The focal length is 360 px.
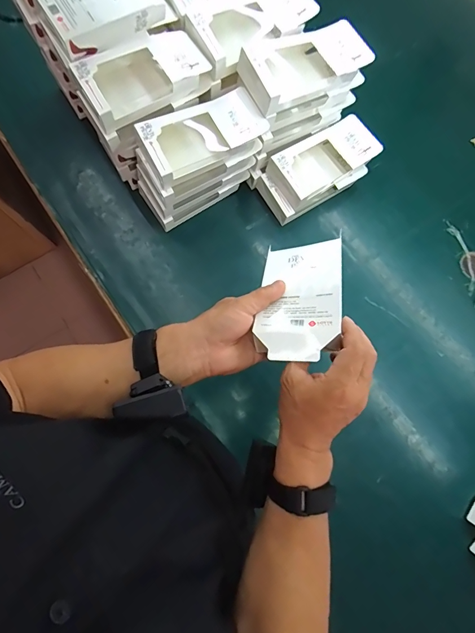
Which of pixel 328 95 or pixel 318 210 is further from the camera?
pixel 318 210

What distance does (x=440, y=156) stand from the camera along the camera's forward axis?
29.36 inches

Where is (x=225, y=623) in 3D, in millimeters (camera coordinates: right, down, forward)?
(-10, 265, 314)

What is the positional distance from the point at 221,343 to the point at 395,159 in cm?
60.5

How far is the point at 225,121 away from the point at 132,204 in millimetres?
248

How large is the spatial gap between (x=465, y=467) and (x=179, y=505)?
1.706ft

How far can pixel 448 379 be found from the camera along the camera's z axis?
639 mm

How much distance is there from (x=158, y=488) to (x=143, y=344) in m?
0.14

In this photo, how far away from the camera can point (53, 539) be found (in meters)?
0.21

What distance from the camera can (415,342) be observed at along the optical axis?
2.122 ft

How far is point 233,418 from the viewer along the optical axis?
618 mm

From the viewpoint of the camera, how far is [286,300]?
420 mm

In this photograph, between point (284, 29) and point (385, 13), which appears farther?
point (385, 13)

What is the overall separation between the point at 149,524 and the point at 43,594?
3.99 inches

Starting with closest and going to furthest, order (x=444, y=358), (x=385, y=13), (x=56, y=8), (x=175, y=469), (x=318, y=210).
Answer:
(x=175, y=469)
(x=56, y=8)
(x=444, y=358)
(x=318, y=210)
(x=385, y=13)

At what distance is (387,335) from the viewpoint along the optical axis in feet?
2.14

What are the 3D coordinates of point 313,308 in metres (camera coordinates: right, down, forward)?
(0.085, -0.008, 0.402)

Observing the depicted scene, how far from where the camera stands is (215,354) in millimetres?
391

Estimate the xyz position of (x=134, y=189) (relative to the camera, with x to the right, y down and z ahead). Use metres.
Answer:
(-0.200, -0.247, 0.704)

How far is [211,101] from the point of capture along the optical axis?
58.8 cm

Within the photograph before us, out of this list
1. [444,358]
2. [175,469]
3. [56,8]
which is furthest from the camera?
[444,358]

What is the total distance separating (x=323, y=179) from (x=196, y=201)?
10.33 inches
